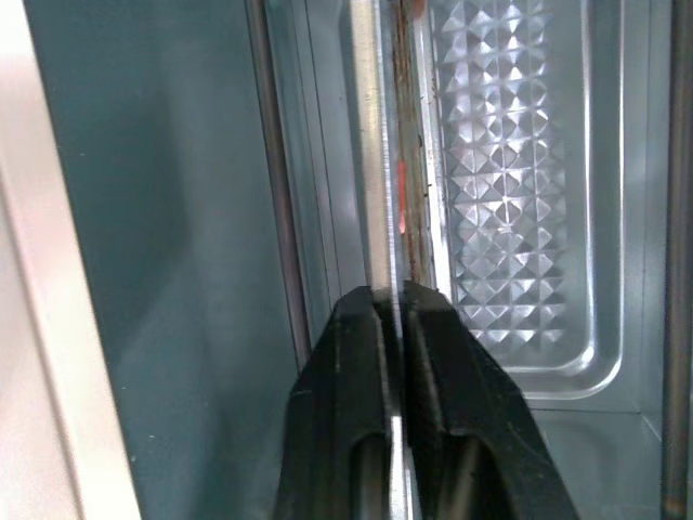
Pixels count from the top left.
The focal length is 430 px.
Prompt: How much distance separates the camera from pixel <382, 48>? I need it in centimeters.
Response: Approximately 7.6 cm.

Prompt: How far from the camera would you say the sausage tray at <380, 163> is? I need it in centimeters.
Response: Approximately 7.8 cm.

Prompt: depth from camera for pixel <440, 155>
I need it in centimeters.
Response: Approximately 28.1 cm.

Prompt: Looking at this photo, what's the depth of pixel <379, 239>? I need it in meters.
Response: Approximately 0.081 m.

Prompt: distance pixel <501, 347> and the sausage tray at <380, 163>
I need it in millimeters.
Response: Approximately 249 mm.

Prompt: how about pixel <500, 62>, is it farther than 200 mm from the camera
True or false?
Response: True.

